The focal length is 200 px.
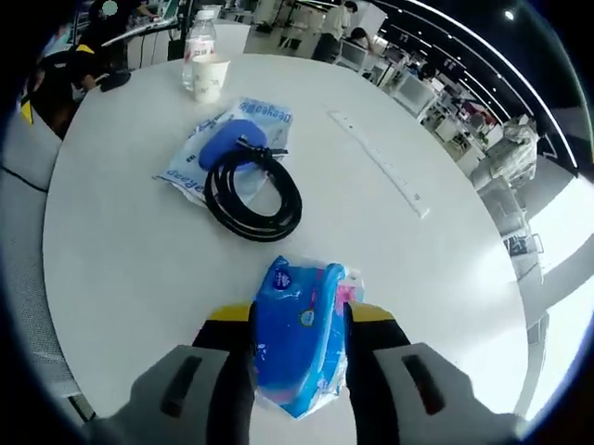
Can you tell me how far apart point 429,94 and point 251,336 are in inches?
98.53

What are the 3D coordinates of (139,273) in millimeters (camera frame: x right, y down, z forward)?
(-149, 50, 133)

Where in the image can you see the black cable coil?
(252, 193)

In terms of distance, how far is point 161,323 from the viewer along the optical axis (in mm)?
120

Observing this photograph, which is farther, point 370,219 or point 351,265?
point 370,219

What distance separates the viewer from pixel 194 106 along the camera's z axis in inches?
10.58

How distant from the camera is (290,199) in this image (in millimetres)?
214

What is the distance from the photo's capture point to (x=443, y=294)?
238 mm

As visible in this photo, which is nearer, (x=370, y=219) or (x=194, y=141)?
(x=194, y=141)

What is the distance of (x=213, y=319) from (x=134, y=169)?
22.4 centimetres

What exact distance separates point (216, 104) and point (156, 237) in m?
0.262

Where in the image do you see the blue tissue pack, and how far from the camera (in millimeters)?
(299, 343), 116 millimeters

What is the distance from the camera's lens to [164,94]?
0.873ft

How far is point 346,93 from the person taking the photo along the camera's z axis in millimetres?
516

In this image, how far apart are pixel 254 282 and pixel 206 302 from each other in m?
0.049

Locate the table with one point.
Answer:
(121, 278)

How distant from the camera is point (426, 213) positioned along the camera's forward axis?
324 mm

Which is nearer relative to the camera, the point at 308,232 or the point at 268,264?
the point at 268,264

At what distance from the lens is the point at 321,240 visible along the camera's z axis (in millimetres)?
217

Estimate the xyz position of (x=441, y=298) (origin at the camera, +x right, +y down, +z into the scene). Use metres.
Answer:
(0.223, 0.126, 0.232)
